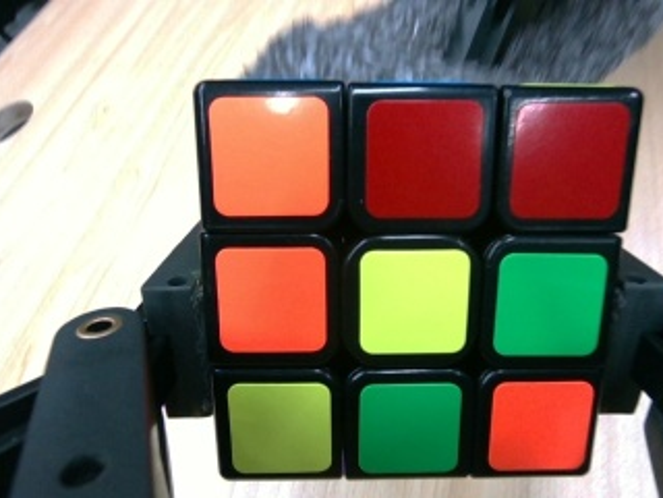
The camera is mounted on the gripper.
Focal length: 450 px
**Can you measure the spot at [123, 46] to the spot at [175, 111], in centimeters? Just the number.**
12.8

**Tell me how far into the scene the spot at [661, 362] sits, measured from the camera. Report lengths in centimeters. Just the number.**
6.8

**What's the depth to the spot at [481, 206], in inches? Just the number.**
2.6

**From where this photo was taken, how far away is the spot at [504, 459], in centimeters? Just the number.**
7.5

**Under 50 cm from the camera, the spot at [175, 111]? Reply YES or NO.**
YES

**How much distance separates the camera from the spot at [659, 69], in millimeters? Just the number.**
230

